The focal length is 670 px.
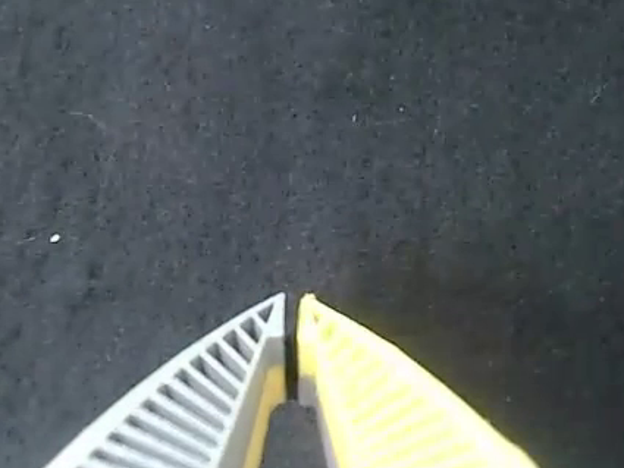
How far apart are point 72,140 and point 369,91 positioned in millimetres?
74

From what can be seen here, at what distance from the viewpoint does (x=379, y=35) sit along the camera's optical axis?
14.8 cm

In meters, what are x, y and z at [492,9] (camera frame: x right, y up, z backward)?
(0.039, 0.049, -0.143)

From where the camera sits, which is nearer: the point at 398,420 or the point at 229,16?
the point at 398,420

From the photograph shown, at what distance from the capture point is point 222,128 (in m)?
0.156

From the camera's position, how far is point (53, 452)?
0.159 m

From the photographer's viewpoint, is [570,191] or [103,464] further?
[570,191]

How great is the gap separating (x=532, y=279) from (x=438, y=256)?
0.064 feet

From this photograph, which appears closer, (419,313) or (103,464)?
(103,464)

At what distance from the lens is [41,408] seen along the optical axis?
16.1 cm

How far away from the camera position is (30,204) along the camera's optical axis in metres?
0.166

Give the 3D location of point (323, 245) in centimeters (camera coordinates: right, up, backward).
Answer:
(0.3, -0.3, -14.8)

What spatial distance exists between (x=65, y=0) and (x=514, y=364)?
138 mm

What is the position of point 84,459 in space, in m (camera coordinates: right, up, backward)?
(-0.029, -0.029, -0.087)

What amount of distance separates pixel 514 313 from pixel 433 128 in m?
0.043

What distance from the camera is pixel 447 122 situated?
14.3 centimetres

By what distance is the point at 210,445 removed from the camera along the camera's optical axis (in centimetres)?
9.2

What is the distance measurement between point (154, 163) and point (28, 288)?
4.3cm

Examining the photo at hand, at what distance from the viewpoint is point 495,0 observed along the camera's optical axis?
143 mm

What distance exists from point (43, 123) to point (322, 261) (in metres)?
0.079

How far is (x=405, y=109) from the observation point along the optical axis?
0.146m
